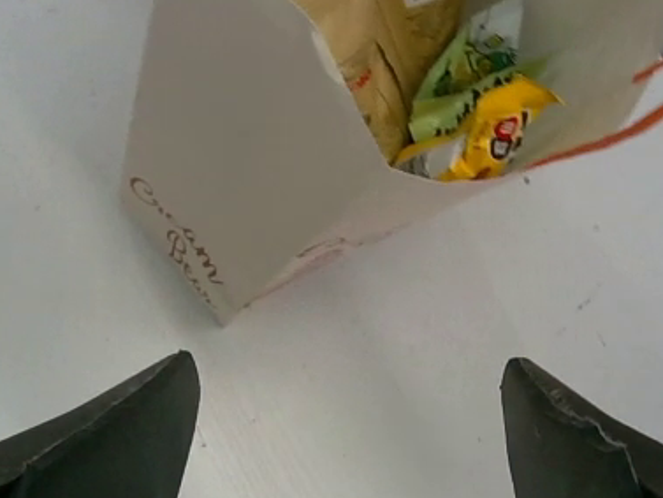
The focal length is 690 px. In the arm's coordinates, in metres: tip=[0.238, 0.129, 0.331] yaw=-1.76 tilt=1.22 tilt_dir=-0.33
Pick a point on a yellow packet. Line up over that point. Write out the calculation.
Yellow packet: at (493, 136)
Where the gripper would land: (192, 464)
Error right in the image ≈ 0.097 m
Error up in the image ≈ 0.132 m
Image right, in the arm's axes = (cos(yaw), sin(yaw)) = (cos(-1.76), sin(-1.76)) = (-0.188, -0.982)
Image up, in the arm's axes = (-sin(yaw), cos(yaw)) = (0.982, -0.188)
Move = error right · image right + error up · image up = 0.097 · (-0.188, -0.982) + 0.132 · (0.982, -0.188) = (0.111, -0.120) m
Goal = tip + move = (0.238, 0.129) + (0.111, -0.120) = (0.349, 0.009) m
Distance to move = √(0.111² + (-0.120)²) = 0.163 m
Already lined up (within 0.02 m)? 0.163 ≥ 0.02, so no
